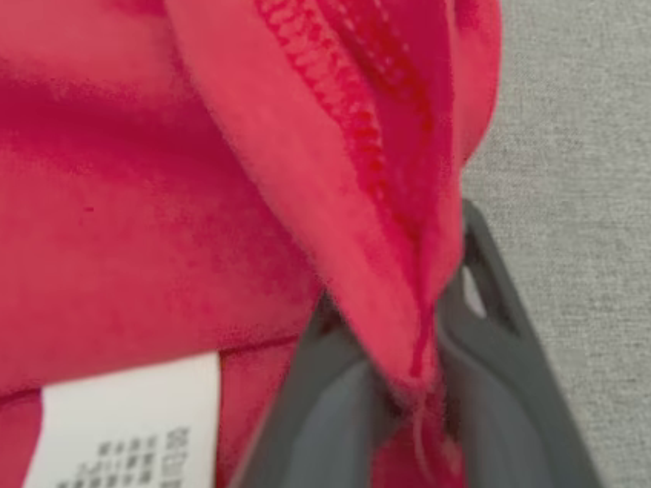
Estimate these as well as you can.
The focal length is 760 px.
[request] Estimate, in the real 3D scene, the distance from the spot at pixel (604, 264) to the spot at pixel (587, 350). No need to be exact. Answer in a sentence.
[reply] Measured point to point, the spot at pixel (604, 264) and the spot at pixel (587, 350) are 0.03 m apart.
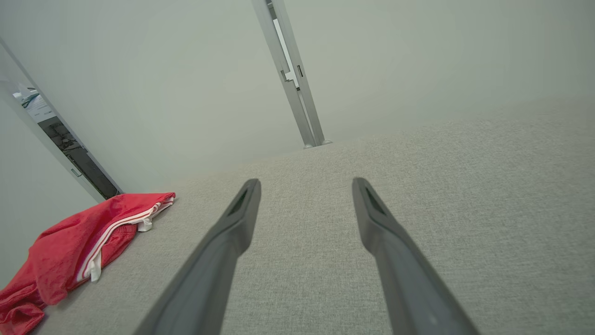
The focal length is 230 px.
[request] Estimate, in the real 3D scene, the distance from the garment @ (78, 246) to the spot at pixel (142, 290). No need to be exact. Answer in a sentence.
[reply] Measured point to point, the garment @ (78, 246) and the spot at pixel (142, 290) are 0.16 m apart.
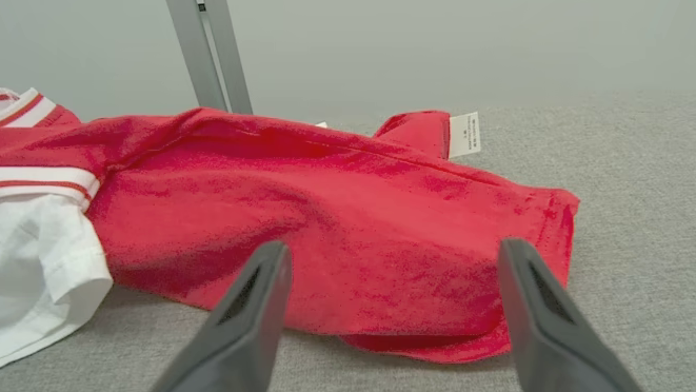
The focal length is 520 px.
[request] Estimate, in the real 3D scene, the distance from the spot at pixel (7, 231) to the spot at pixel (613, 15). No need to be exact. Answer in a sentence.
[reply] Measured point to point, the spot at pixel (7, 231) and the spot at pixel (613, 15) are 0.78 m apart.
